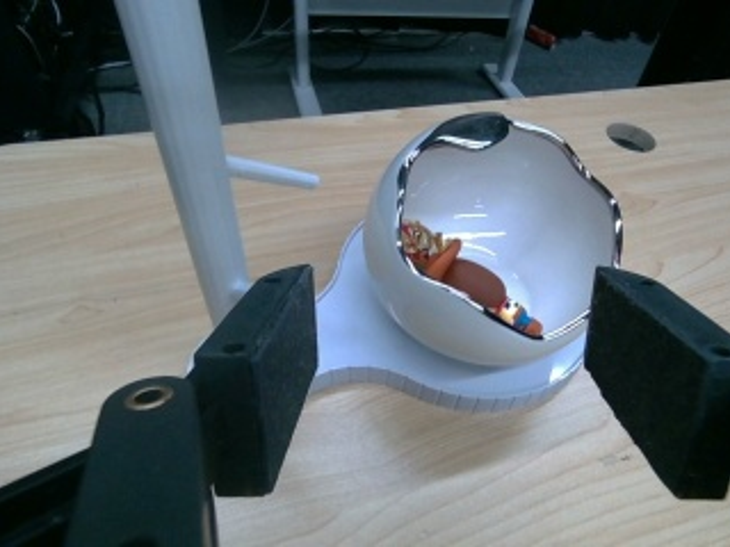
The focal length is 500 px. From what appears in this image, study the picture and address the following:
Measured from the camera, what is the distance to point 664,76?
1.335 meters

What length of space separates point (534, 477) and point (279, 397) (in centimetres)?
21.1

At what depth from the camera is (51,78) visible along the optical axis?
1.402 m

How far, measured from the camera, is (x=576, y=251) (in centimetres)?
27.9

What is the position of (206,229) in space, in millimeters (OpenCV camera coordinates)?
(-56, -16, 182)

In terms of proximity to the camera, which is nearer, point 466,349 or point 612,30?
point 466,349

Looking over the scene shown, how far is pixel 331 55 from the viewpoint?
1.862 meters

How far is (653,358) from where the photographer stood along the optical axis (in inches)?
2.99

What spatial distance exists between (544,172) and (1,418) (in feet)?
1.025

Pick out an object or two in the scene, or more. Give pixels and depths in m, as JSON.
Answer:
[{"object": "white upright post", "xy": [185, 147], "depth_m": 0.157}, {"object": "egg-shaped bowl", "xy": [493, 245], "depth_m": 0.304}]

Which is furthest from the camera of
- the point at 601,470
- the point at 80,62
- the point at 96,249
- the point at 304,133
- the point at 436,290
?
the point at 80,62

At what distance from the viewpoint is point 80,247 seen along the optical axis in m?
0.330

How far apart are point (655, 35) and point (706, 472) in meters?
2.636

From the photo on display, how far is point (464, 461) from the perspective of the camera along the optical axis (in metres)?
0.250

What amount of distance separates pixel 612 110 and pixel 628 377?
19.77 inches

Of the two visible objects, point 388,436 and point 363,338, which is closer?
point 388,436

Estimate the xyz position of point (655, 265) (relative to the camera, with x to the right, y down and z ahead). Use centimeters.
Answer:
(21.7, -0.6, 35.1)

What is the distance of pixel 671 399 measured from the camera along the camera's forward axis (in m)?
0.072
